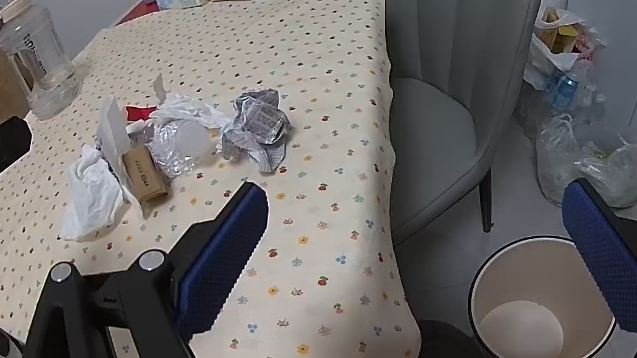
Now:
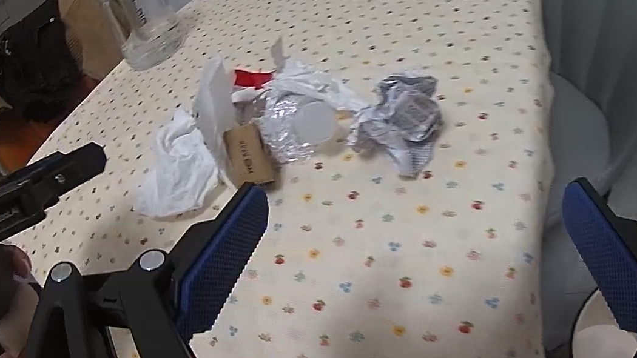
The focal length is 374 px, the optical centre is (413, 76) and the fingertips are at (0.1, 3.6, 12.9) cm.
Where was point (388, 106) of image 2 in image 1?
[242, 117]
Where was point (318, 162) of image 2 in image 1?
[199, 172]
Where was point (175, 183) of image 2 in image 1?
[90, 205]
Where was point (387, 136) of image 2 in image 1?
[245, 141]
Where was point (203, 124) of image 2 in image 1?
[106, 152]
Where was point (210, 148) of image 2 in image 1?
[114, 172]
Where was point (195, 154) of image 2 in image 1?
[102, 179]
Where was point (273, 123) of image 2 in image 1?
[160, 145]
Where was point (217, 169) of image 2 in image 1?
[121, 188]
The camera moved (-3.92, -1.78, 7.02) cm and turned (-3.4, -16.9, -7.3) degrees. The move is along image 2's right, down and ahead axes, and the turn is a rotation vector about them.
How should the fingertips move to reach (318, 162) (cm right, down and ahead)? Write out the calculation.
In image 1: (199, 172)
Lens distortion: too large to triangulate
Depth by eye ≈ 29.6 cm
Right of the camera ≈ -7.8 cm
Down from the camera ≈ 7.1 cm
Offset = (right, down, depth) - fingertips = (-7.8, 7.1, 29.6) - (0.1, 3.6, 12.9) = (-7.9, 3.5, 16.7) cm
Between the fingers? no
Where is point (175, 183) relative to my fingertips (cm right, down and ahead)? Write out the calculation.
In image 1: (90, 205)
Lens distortion: too large to triangulate
Depth by eye ≈ 25.4 cm
Right of the camera ≈ -19.6 cm
Down from the camera ≈ 8.9 cm
Offset = (right, down, depth) - fingertips = (-19.6, 8.9, 25.4) - (0.1, 3.6, 12.9) = (-19.7, 5.3, 12.5) cm
Between the fingers? no
